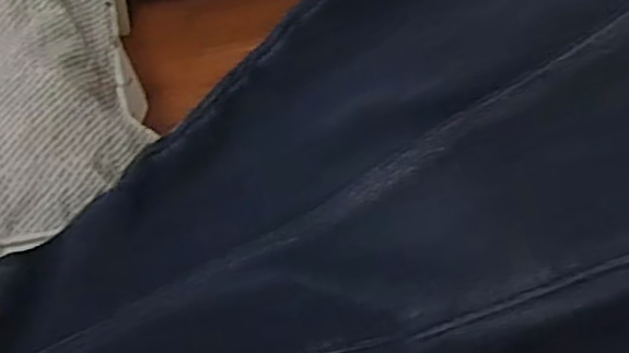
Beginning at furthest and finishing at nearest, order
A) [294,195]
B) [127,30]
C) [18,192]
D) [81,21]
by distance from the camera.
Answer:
[127,30]
[81,21]
[18,192]
[294,195]

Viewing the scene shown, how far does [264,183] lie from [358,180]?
5.7cm

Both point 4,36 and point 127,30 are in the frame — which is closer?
point 4,36

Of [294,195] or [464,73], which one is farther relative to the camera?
[294,195]

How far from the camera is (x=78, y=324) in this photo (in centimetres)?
41.5

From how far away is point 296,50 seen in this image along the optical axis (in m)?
0.427

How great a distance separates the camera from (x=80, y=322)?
0.414m

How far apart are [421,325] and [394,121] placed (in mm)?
114

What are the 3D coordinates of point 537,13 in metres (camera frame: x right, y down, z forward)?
(0.107, -0.079, 0.360)

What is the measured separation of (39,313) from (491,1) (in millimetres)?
305

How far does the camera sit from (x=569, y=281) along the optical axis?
0.402m

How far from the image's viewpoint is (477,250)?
0.408 m

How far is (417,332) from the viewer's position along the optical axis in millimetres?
408

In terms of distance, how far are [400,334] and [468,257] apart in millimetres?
57

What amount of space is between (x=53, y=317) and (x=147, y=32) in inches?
53.07

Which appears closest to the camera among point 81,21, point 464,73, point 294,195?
point 464,73

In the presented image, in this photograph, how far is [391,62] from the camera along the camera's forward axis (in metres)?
0.403

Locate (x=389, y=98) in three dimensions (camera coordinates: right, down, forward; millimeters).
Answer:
(42, -44, 409)

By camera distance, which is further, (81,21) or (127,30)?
(127,30)

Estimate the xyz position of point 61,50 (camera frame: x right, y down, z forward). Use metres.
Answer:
(-0.290, -0.145, 0.794)

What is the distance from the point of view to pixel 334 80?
1.373 ft

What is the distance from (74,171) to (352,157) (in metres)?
0.414

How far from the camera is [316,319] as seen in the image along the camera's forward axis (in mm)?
418
